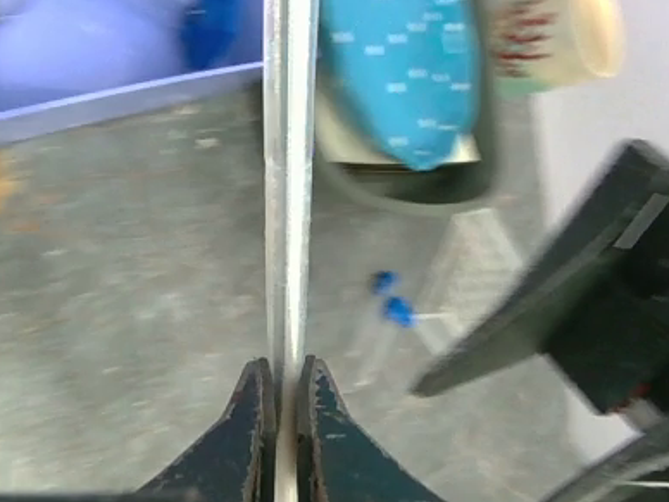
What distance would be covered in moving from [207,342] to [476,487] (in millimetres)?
335

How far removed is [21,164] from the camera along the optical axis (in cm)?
33.5

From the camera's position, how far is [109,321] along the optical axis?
36.0 cm

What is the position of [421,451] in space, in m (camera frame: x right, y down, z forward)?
(0.072, 0.167, 0.560)

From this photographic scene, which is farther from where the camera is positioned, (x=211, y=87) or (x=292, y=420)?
(x=211, y=87)

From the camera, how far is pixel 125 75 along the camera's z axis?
1.262 feet

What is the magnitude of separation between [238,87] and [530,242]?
1.430 ft

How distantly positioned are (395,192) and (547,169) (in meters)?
0.335

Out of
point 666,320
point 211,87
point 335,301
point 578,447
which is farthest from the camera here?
point 578,447

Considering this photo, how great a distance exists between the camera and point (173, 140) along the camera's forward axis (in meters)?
0.409

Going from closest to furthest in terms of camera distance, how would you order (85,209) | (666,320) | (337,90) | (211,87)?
(666,320) < (85,209) < (211,87) < (337,90)

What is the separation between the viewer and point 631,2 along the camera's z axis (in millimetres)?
780

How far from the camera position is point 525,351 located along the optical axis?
284 millimetres

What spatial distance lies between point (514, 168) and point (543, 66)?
0.180 meters

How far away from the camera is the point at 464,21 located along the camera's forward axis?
0.572 meters

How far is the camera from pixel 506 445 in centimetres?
66.5

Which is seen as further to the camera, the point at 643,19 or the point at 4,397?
the point at 643,19

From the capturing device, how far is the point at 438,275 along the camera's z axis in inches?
24.10

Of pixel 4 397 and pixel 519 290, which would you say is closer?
pixel 519 290

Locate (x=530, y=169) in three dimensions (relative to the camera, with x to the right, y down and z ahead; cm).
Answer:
(22.0, -9.1, 78.3)

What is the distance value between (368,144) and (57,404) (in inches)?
10.98

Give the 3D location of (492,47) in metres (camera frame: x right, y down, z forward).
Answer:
(0.136, -0.176, 0.604)

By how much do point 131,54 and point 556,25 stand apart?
35.3cm
